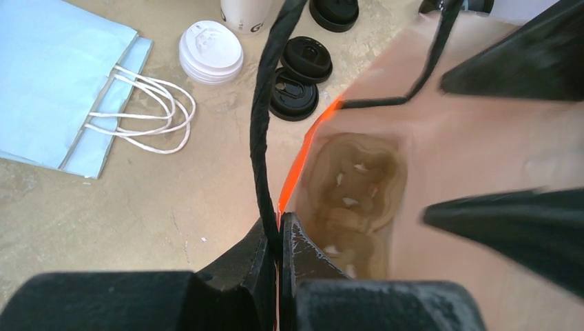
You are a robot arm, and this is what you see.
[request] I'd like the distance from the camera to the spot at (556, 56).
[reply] 5.8 inches.
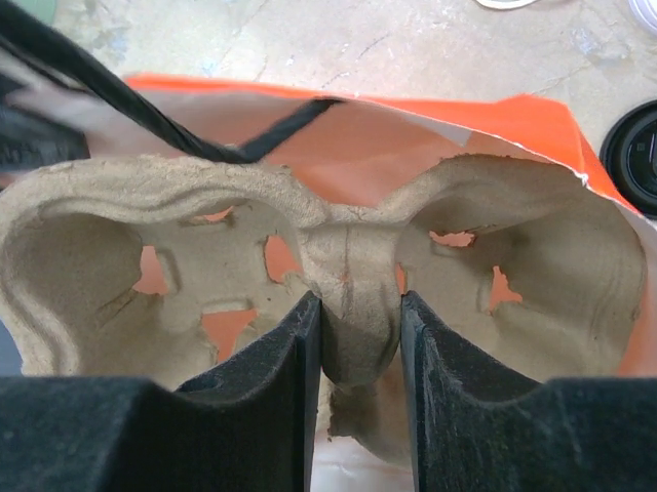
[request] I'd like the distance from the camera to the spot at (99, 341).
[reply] 6.0 inches.
